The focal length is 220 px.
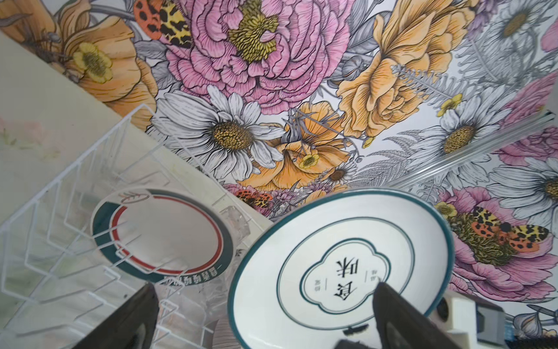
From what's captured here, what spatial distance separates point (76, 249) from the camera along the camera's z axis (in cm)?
26.5

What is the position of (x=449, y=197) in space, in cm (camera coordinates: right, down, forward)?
(57.9, 7.3, 78.8)

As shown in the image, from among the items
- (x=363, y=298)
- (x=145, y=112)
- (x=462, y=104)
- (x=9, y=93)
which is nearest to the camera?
(x=363, y=298)

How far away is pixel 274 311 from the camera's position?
6.96 inches

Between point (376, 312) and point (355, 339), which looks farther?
point (355, 339)

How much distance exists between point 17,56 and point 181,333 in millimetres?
458

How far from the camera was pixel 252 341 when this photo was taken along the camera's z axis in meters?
0.176

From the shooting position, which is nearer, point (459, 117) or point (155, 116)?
point (155, 116)

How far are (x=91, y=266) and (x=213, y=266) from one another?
0.154 m

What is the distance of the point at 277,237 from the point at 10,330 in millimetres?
273

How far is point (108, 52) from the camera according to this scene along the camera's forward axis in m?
0.358

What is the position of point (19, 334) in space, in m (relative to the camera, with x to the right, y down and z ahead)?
(-0.248, 0.143, 0.196)

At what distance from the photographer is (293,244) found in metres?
0.155

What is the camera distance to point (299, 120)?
1.838 ft

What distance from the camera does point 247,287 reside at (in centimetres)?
15.6

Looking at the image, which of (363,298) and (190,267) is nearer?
(363,298)

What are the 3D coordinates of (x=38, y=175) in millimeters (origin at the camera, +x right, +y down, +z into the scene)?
(-305, 1, 260)

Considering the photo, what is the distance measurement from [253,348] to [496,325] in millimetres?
208

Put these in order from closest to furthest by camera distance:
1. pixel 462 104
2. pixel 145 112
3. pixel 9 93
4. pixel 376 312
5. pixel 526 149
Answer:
pixel 376 312 < pixel 9 93 < pixel 145 112 < pixel 462 104 < pixel 526 149

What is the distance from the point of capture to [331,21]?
16.31 inches

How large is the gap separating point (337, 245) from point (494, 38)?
66.8 centimetres

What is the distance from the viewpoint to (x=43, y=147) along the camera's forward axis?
277 mm

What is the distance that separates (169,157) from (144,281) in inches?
10.08
